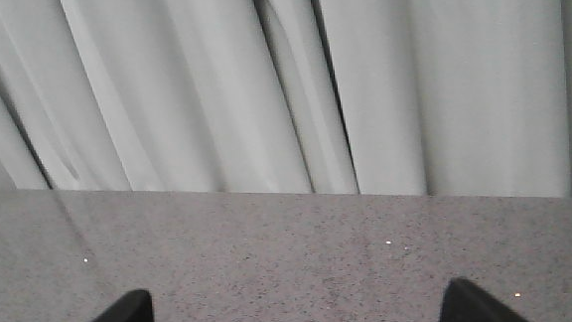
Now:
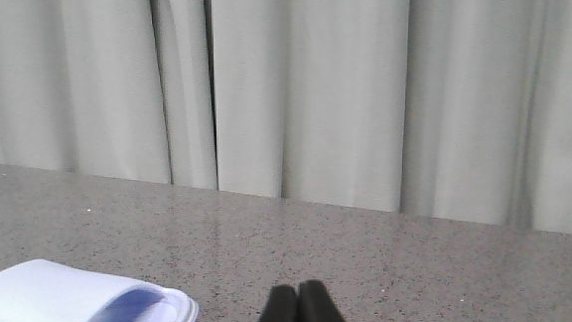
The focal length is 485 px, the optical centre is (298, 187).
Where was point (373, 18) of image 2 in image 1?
out of view
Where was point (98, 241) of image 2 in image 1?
[260, 279]
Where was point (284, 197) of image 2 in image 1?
[431, 193]
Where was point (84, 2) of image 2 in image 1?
[199, 33]
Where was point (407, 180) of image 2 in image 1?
out of view
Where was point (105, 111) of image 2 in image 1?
[239, 133]
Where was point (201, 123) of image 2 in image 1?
[331, 133]
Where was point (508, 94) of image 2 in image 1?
out of view
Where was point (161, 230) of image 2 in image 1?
[314, 257]
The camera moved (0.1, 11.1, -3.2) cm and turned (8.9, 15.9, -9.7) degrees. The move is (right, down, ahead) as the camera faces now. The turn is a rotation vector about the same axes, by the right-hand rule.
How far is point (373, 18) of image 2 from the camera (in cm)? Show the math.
In image 1: out of view, so can't triangulate
Depth ≈ 58.2 cm
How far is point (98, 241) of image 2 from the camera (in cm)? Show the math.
In image 1: (260, 279)
Lens distortion: small
Without the rotation = (260, 279) rotated by (-8.9, -15.9, 9.7) degrees = (89, 349)
Disparity in y = 349 − 241 = 108 px
Pixels from centre = 349 − 187 = 162 px
Depth = (focal length × move down − pixels from centre × move ahead) / disparity = (485 × 11.1 − 162 × (-3.2)) / 108 = (5383.5 − (-518.4)) / 108 = 5901.9 / 108 = 54.6 cm
